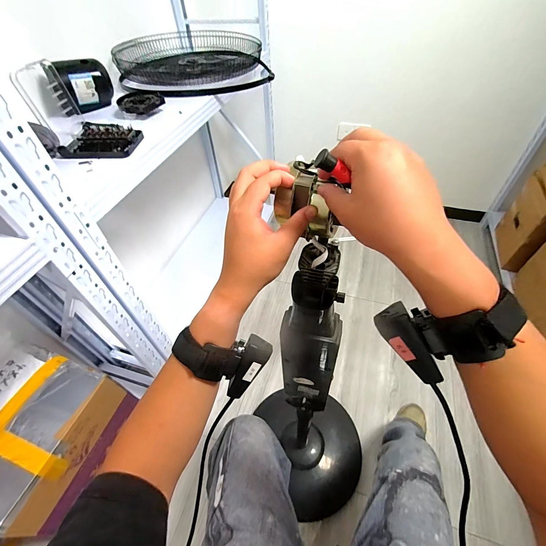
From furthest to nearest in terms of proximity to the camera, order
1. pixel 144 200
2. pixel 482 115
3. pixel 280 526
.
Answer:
pixel 482 115 → pixel 144 200 → pixel 280 526

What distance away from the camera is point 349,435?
1.04m

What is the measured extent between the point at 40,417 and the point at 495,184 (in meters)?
2.19

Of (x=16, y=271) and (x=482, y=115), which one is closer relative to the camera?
(x=16, y=271)

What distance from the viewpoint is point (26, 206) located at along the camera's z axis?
0.46m

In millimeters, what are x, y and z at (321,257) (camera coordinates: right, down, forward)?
(60, -19, 355)

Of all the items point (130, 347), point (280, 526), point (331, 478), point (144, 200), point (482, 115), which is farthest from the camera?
point (482, 115)

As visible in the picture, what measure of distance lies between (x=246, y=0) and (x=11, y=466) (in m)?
2.10

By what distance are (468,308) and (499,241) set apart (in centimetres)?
157.2

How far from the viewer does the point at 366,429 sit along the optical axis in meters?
1.06

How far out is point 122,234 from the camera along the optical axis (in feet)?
4.08

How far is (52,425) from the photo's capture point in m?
0.69

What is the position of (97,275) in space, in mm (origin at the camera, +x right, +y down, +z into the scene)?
(-373, 5, 610)

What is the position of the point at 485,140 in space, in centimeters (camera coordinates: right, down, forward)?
(115.1, -71.7, 155.4)

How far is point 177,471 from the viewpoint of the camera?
11.88 inches

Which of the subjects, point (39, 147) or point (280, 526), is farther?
point (280, 526)

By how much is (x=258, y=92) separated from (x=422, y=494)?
1.75 metres

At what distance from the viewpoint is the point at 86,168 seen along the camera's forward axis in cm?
61.8

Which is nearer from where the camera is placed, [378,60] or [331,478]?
[331,478]

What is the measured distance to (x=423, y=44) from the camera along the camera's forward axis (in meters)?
1.44

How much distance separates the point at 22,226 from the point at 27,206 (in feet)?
0.11

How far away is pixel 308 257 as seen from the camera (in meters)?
0.39

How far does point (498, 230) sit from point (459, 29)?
0.98 m
